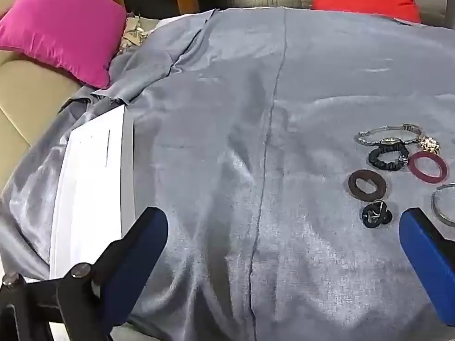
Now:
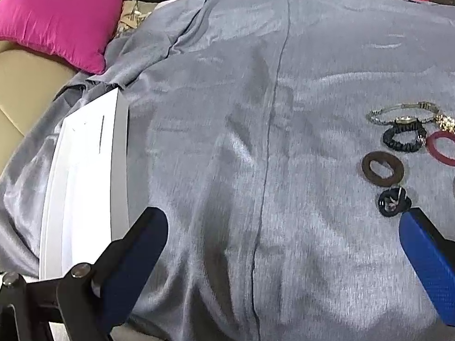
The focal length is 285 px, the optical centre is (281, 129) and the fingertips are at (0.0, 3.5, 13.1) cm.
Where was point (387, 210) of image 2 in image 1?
[370, 221]
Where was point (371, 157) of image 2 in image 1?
[357, 175]
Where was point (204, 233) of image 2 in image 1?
[207, 241]
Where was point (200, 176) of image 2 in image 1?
[203, 190]
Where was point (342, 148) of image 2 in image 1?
[331, 166]
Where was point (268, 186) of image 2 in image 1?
[265, 200]
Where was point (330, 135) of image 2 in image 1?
[321, 155]
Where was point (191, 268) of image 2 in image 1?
[195, 271]
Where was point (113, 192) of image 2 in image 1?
[122, 204]
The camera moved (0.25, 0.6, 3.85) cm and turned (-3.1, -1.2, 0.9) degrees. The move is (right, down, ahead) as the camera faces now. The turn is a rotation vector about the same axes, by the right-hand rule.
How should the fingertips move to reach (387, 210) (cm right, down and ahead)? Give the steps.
Match in image 1: (370, 221)
Lens distortion: noticeable, but triangulation still works here
With the camera's turn undone = (370, 221) rotated by (3.1, 1.2, -0.9) degrees = (376, 203)
Shift in x = 376 - 387 = -11 px
Pixels from centre = 376 - 281 = 95 px
Depth = (focal length * move right - pixels from centre * move ahead) / shift = (285 * 0.25 - 95 * 3.85) / (-11) = (71.25 - 365.75) / (-11) = -294.5 / (-11) = 26.8 cm
Right of the camera: about 10.8 cm
Down from the camera: about 8.2 cm
Offset = (right, down, depth) - fingertips = (10.8, 8.2, 26.8) - (0.0, 3.5, 13.1) = (10.8, 4.7, 13.7) cm
Between the fingers? no
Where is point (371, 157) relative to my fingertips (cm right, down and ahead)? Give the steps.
Match in image 1: (357, 175)
Lens distortion: small
With the camera's turn undone = (357, 175) rotated by (3.1, 1.2, -0.9) degrees = (363, 158)
Shift in x = 363 - 371 = -8 px, too small to triangulate
Depth by eye: about 30.8 cm
Right of the camera: about 10.1 cm
Down from the camera: about 3.1 cm
Offset = (right, down, depth) - fingertips = (10.1, 3.1, 30.8) - (0.0, 3.5, 13.1) = (10.1, -0.4, 17.7) cm
Between the fingers? no
